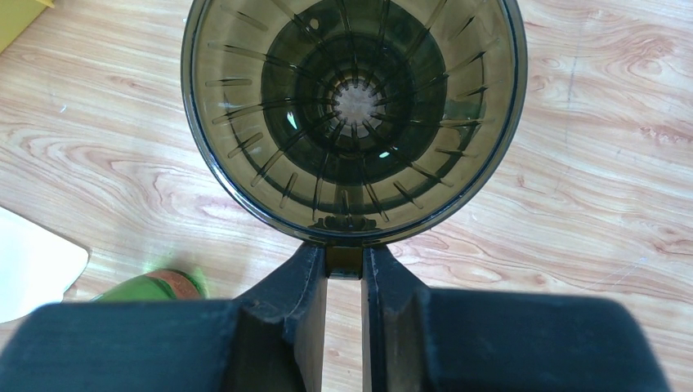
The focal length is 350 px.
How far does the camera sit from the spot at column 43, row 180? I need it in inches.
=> I'd estimate 11.6 in.
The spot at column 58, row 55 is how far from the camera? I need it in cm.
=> 28.0 cm.
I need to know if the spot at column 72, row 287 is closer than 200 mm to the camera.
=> No.
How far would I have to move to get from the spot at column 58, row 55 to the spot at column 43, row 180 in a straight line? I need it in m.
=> Approximately 0.104 m.
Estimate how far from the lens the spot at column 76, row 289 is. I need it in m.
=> 0.305 m.
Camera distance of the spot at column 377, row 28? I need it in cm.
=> About 14.3 cm from the camera.
